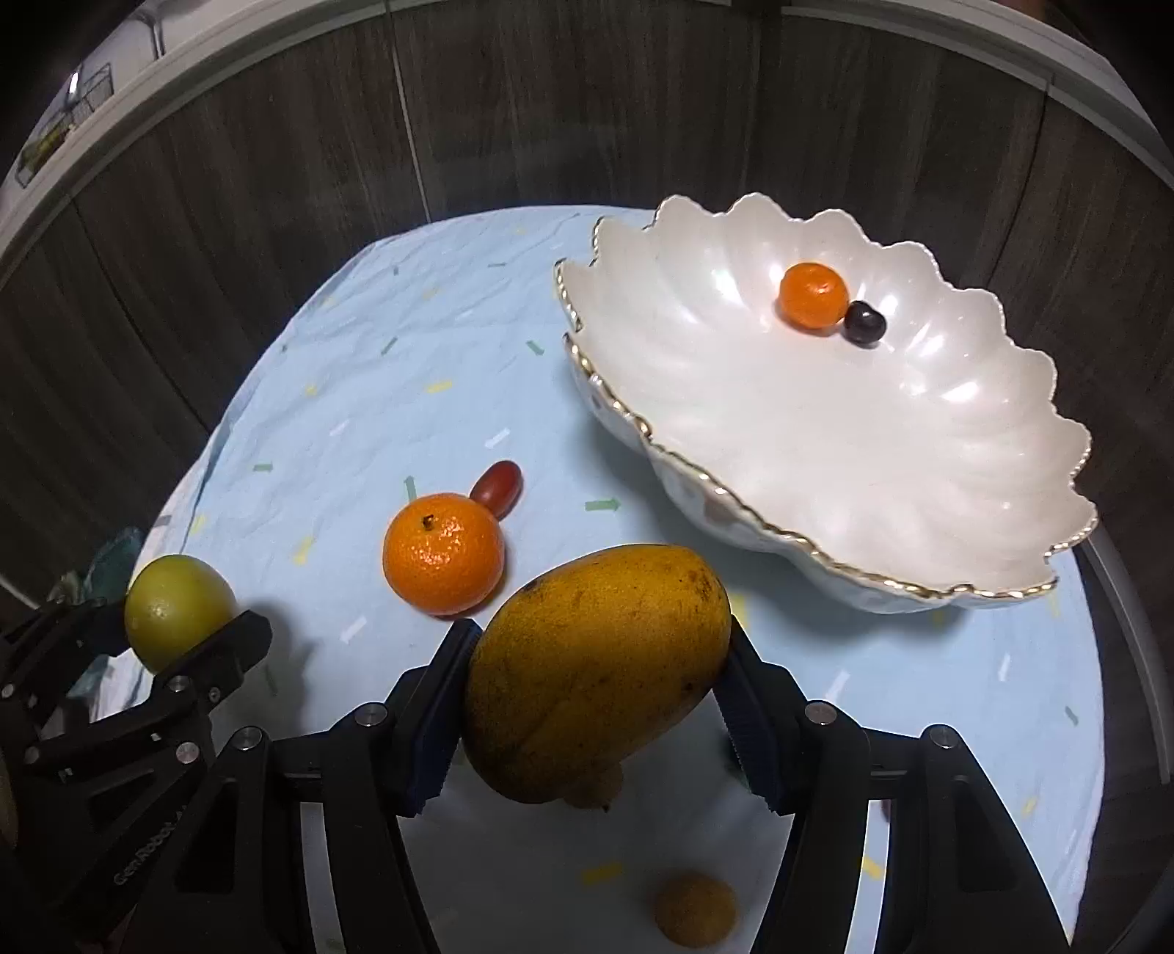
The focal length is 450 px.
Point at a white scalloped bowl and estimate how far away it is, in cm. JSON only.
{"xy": [735, 410], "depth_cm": 21.1}
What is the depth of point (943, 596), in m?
0.091
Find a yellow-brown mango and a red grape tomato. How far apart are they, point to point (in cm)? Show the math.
Yellow-brown mango: at (597, 671), depth ≈ 8.7 cm
Red grape tomato: at (498, 483), depth ≈ 18.6 cm
Difference across the image ≈ 5.8 cm
Depth difference = 18.6 − 8.7 = 9.9 cm
Distance = √(difference across the image² + depth difference²) = √(5.8² + 9.9²) = 11.5 cm
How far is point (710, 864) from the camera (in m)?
0.111
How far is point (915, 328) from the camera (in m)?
0.227
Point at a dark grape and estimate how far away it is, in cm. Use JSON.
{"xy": [862, 322], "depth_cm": 22.9}
